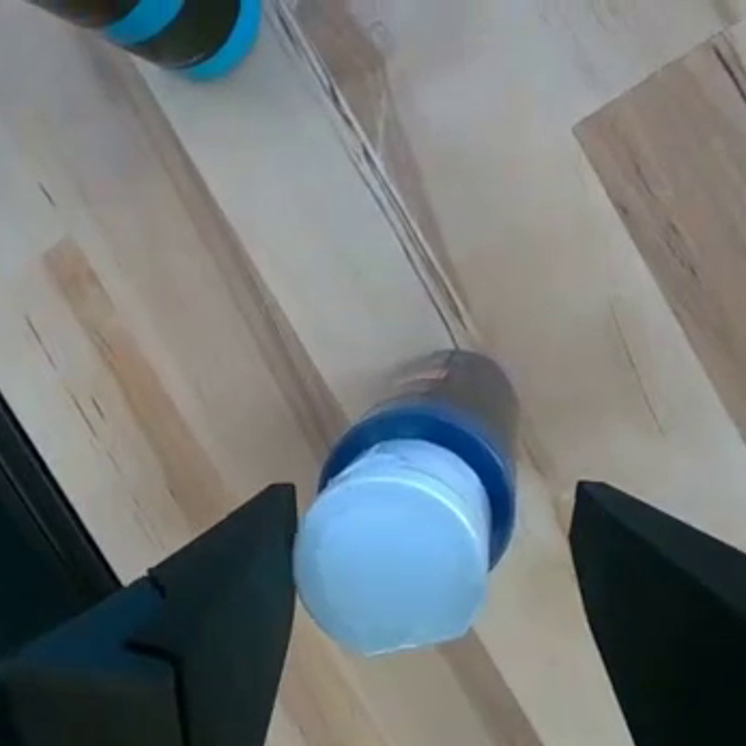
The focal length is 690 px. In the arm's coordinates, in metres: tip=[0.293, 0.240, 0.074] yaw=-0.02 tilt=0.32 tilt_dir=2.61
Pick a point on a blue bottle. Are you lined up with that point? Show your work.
Blue bottle: at (400, 506)
Going straight down, the gripper lands at: (443, 508)
Offset right in the picture ≈ -0.002 m
Offset up in the picture ≈ 0.006 m
Picture right, in the arm's axes = (cos(yaw), sin(yaw)) = (cos(-0.02), sin(-0.02)) = (1.000, -0.020)
Picture up, in the arm's axes = (-sin(yaw), cos(yaw)) = (0.020, 1.000)
Move = offset right · picture right + offset up · picture up = -0.002 · (1.000, -0.020) + 0.006 · (0.020, 1.000) = (-0.002, 0.006) m
New position = tip + move = (0.293, 0.240) + (-0.002, 0.006) = (0.291, 0.246) m
Distance to move = √((-0.002)² + 0.006²) = 0.006 m
Lined up (within 0.02 m)? 0.006 < 0.02, so yes
